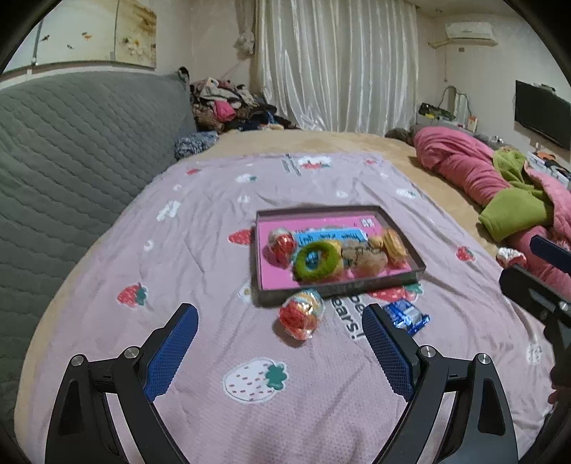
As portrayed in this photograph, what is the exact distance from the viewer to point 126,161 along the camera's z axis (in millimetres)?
649

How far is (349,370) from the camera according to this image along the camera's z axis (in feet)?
0.78

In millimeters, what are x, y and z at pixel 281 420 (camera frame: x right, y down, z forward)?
(-1, 197, 188)

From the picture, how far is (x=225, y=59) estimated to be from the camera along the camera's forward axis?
6.009 feet

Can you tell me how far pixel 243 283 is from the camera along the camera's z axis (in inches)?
14.33

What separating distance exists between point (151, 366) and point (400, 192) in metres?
0.74

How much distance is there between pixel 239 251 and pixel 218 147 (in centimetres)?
97.8

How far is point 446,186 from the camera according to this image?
727mm

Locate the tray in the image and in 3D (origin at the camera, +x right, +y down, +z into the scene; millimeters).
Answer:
(410, 280), at (236, 67, 351)

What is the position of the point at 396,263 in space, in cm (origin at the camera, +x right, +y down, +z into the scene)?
(21.3, 3.6, 37.1)

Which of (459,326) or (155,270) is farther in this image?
(155,270)

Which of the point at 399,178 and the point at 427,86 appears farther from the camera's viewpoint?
the point at 427,86

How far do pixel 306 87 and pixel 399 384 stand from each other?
2.69 metres

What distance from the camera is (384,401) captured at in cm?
19.3

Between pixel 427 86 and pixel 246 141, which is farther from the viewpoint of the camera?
pixel 427 86

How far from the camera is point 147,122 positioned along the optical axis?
78.9 cm

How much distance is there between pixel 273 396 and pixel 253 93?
275.3 centimetres

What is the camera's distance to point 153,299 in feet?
1.04
